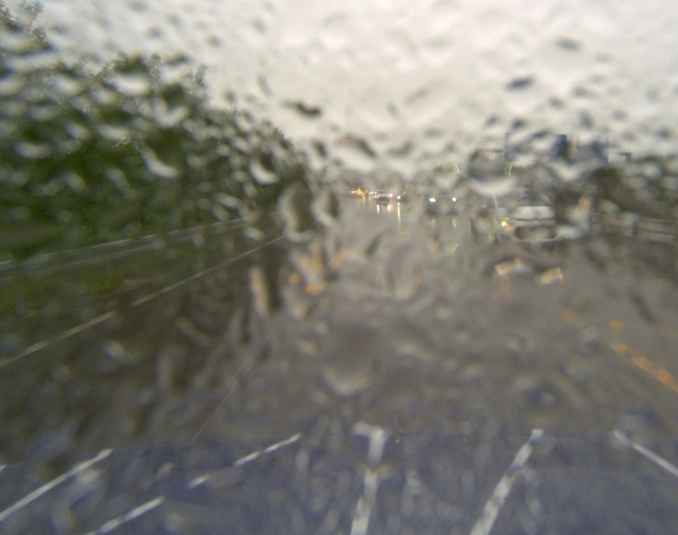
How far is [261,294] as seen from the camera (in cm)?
813

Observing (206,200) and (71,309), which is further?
(206,200)

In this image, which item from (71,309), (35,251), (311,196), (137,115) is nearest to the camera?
(71,309)

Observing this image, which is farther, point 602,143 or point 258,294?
point 602,143

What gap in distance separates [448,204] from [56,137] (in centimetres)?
2339

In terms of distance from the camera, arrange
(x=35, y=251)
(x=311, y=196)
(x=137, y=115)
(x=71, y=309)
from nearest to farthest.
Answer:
(x=71, y=309) < (x=35, y=251) < (x=137, y=115) < (x=311, y=196)

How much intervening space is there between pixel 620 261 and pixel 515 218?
287cm

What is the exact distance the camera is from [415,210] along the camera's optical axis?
35.1m

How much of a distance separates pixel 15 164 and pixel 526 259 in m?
12.8

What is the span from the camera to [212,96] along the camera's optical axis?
21.0 metres

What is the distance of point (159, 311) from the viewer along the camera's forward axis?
7.47 metres

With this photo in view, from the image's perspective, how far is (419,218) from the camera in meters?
26.7

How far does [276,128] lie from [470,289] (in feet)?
101

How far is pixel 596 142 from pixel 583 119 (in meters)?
3.94

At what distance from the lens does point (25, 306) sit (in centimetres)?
733

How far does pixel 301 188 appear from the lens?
48.9m

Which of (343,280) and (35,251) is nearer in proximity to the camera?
(343,280)

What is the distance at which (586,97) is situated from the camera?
201 ft

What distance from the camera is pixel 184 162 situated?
19.4m

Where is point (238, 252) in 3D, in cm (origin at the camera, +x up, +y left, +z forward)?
(51, 290, 1411)

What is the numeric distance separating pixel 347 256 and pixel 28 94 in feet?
28.8

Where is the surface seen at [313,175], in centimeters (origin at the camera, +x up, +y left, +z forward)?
(1387, 337, 6786)

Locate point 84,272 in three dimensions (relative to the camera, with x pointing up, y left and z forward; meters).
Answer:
(-0.03, 4.00, 7.89)
